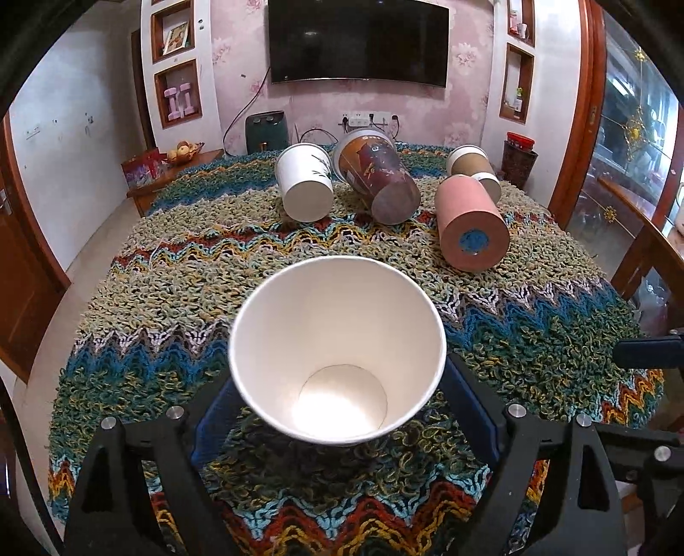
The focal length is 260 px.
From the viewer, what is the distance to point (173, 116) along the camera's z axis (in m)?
1.087

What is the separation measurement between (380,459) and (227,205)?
0.339 meters

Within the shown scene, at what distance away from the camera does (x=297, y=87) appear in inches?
47.46

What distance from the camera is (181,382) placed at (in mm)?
151

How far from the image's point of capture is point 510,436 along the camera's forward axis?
0.056 meters

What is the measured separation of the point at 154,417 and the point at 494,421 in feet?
0.637

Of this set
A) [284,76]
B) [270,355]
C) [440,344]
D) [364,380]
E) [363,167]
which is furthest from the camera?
[284,76]

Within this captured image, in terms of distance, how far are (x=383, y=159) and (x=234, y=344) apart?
244 mm

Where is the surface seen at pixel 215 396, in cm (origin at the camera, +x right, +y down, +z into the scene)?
(-4.1, 3.6, 7.3)

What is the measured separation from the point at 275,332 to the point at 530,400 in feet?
0.564

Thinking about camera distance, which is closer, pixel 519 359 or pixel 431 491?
pixel 431 491

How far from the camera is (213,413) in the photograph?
0.067 m

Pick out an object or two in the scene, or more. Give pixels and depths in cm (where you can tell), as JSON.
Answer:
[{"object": "air fryer", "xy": [265, 130], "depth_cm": 110.7}, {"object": "wooden chair", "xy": [641, 256]}, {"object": "TV", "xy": [359, 41]}, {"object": "fruit bowl", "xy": [184, 152], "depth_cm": 107.1}]

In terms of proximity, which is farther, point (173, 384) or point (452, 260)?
point (452, 260)

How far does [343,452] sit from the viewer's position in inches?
4.91

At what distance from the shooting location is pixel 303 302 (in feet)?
0.369

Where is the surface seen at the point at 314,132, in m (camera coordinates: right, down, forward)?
(-0.180, -0.956, 1.435)

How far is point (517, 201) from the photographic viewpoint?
1.130 ft
